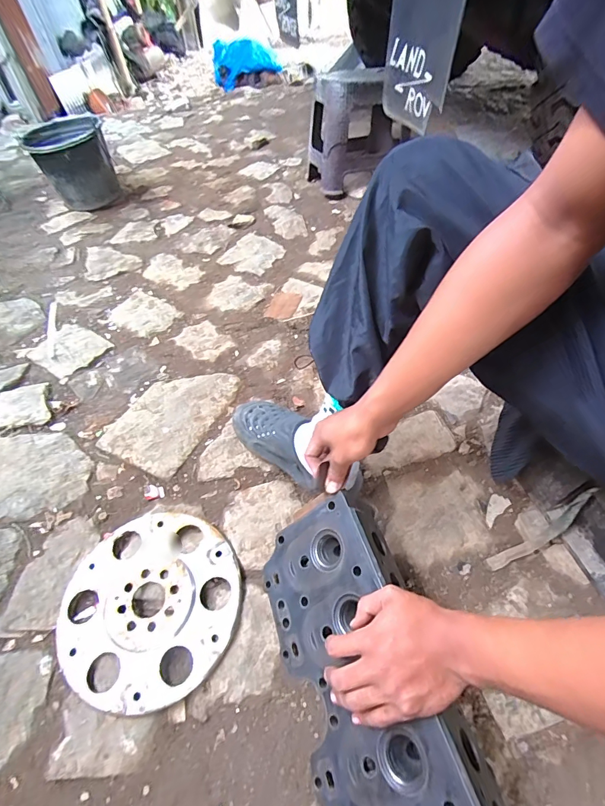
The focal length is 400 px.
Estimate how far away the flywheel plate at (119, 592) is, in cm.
60.9
